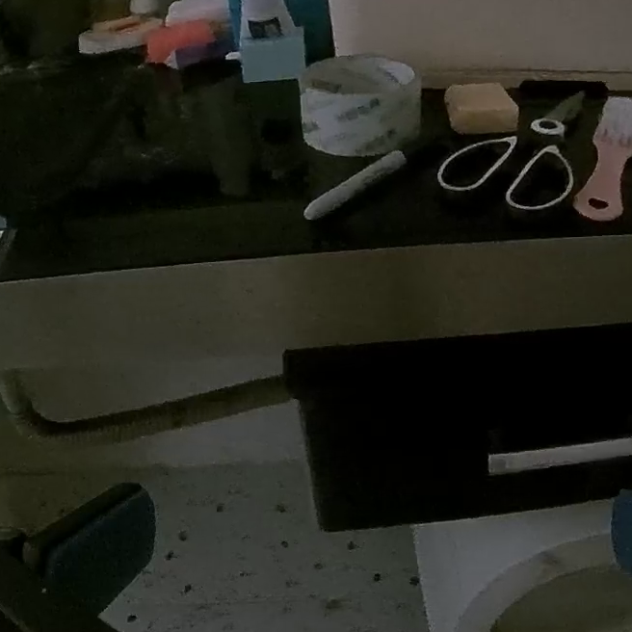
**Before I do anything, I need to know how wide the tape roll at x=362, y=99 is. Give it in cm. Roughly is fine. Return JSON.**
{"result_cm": 8}

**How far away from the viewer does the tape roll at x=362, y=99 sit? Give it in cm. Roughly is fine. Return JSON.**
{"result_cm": 44}

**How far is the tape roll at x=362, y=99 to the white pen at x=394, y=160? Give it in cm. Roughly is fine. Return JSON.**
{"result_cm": 5}

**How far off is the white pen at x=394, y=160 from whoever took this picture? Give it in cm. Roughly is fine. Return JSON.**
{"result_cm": 43}

